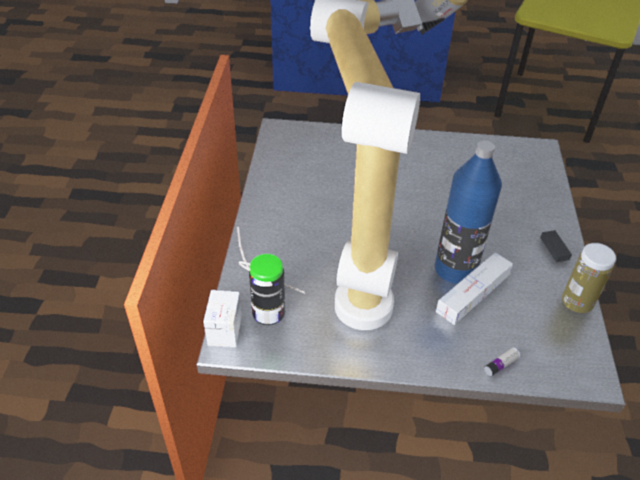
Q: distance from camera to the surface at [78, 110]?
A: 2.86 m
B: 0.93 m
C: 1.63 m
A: A
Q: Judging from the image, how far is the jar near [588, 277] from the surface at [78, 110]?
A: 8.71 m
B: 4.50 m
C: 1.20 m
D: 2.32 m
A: D
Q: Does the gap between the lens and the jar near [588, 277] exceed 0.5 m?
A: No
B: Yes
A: B
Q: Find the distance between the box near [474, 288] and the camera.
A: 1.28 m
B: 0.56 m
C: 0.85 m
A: A
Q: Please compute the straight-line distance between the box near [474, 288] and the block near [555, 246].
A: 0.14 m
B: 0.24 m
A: B
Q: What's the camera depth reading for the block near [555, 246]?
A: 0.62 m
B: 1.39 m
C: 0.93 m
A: B
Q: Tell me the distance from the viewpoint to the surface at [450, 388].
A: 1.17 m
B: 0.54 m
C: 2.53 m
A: A
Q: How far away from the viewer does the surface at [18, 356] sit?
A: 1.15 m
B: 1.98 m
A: B
